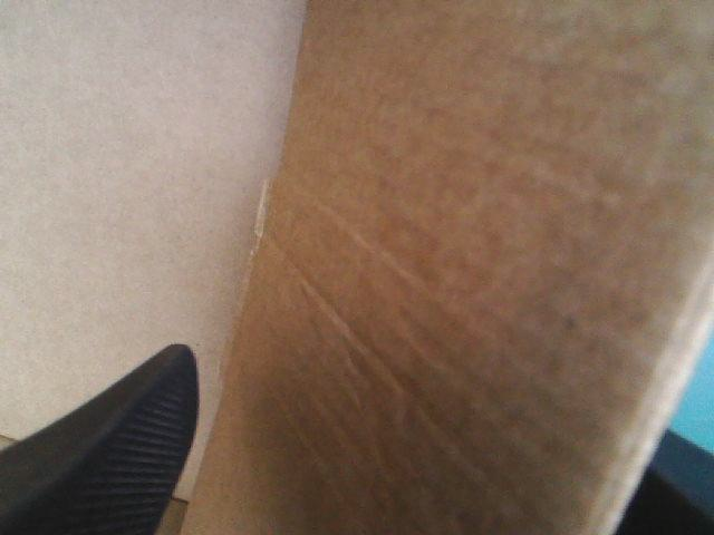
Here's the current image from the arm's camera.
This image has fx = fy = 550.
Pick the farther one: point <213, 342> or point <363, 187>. Point <213, 342>.
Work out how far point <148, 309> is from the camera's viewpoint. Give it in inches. 6.9 inches.
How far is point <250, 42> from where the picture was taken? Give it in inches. 6.0 inches.
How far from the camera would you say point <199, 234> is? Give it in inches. 6.6 inches.
